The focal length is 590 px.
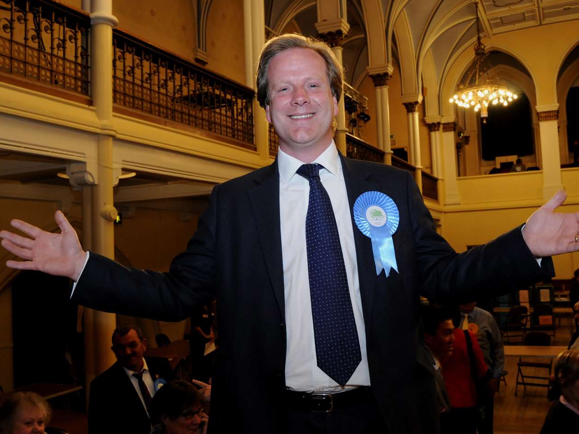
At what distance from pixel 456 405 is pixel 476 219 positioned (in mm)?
17500

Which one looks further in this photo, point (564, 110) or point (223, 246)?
point (564, 110)

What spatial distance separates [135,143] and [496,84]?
41.2ft

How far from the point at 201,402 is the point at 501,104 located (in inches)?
974

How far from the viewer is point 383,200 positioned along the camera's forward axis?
1767 mm

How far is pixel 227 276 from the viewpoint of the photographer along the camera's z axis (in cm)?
174

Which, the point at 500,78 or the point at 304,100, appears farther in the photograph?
the point at 500,78

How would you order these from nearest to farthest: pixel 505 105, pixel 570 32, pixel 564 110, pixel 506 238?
pixel 506 238, pixel 505 105, pixel 570 32, pixel 564 110

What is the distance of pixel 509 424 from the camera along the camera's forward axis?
299 inches

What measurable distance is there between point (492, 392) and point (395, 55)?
1791cm

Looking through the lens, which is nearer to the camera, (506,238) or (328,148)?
(506,238)

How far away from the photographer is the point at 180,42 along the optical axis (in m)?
14.1

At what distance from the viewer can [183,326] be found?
1403 centimetres

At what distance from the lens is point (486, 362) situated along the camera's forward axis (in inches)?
224

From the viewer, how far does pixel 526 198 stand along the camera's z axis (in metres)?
20.7

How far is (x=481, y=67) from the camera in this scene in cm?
2384

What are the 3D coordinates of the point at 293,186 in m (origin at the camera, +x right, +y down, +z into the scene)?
(0.01, -0.10, 1.84)

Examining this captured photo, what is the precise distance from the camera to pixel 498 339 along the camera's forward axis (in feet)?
18.9

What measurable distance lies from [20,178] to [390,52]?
10.7 meters

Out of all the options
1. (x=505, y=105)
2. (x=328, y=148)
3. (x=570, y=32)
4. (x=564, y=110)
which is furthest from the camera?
(x=564, y=110)

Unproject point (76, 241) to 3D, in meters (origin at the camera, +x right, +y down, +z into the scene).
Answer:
(-0.58, 0.07, 1.62)

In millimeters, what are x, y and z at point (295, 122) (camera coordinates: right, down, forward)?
(18, -292, 1822)

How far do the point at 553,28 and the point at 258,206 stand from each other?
21.6 m
